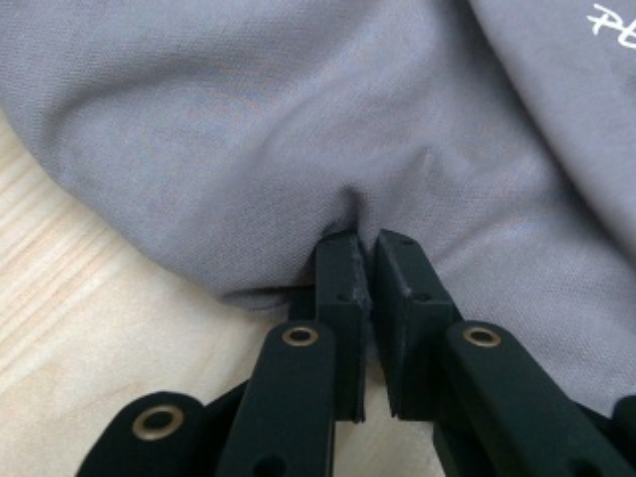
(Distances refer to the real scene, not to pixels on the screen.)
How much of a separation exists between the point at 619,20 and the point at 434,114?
0.076 metres

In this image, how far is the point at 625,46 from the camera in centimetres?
13.1

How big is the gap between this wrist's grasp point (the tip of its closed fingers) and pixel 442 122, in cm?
4.6

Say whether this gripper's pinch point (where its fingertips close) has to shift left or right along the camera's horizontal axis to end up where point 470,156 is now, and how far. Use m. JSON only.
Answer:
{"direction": "right", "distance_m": 0.028}

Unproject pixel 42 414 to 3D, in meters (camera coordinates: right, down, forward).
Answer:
(-0.068, 0.043, 0.107)

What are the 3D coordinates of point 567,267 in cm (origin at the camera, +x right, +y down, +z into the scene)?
(5.7, 0.7, 9.7)

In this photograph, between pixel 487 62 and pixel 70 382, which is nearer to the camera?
pixel 70 382

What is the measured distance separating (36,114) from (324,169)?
0.214ft

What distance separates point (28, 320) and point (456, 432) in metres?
0.111

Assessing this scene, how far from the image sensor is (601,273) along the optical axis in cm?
9.6

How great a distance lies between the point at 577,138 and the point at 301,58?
0.247 feet

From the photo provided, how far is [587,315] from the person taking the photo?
92 millimetres

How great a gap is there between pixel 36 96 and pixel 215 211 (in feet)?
0.153

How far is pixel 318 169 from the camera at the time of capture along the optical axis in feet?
0.325

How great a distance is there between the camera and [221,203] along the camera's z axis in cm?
9.7

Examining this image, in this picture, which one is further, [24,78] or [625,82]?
[625,82]

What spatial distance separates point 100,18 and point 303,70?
0.158ft

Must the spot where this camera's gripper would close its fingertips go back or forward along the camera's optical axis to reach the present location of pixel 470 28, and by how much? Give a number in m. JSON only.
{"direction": "forward", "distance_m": 0.019}

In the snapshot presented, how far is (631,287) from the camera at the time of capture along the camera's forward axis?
0.095 meters

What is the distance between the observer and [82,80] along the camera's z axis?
9.6 centimetres

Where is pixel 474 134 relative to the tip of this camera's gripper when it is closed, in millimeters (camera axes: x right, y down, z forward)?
(31, -36, 4)

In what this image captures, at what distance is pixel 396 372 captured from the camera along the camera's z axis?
0.248 feet

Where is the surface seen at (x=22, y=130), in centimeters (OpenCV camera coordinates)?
(-6.7, -2.5, 9.8)

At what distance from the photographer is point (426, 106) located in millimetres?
121
